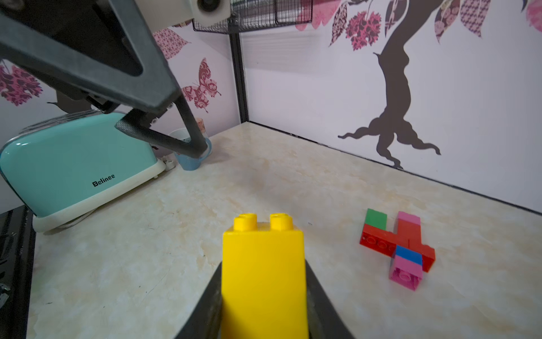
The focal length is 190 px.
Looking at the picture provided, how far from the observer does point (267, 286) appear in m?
0.07

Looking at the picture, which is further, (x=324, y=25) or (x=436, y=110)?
(x=324, y=25)

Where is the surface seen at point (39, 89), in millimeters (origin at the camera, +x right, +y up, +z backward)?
(-562, 171, -473)

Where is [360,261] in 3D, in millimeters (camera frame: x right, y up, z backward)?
(157, -149, -309)

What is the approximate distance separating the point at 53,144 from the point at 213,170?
13.31 inches

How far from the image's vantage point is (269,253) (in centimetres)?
7.4

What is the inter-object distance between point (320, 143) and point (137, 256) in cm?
60.0

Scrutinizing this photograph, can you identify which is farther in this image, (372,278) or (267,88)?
(267,88)

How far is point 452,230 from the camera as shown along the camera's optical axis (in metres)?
0.34

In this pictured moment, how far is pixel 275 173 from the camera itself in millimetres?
531

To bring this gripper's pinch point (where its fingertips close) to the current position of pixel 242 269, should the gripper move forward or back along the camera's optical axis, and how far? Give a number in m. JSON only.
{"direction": "back", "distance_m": 0.022}

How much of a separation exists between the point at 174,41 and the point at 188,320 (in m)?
0.77

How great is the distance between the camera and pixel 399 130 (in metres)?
0.51

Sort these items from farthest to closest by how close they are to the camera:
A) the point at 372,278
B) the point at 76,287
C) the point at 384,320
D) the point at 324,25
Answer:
the point at 324,25 > the point at 76,287 > the point at 372,278 > the point at 384,320

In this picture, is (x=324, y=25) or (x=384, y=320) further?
(x=324, y=25)

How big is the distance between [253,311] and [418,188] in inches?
20.20

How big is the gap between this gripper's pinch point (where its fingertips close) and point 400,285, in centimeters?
29.1

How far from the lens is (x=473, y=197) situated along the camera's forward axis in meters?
0.40

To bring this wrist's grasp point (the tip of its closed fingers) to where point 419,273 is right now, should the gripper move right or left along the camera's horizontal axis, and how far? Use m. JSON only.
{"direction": "right", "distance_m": 0.210}

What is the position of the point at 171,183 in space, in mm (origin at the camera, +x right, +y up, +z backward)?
(-258, -53, -530)

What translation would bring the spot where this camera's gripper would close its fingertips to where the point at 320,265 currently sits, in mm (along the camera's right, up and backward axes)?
(92, -105, -214)

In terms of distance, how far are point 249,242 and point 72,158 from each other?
1.738ft

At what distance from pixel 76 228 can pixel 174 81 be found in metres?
0.53

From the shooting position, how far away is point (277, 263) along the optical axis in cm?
7.4

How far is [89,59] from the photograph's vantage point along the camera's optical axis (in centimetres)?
7.9

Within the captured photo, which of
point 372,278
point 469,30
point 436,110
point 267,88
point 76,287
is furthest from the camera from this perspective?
point 267,88

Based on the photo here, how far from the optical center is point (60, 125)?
397 mm
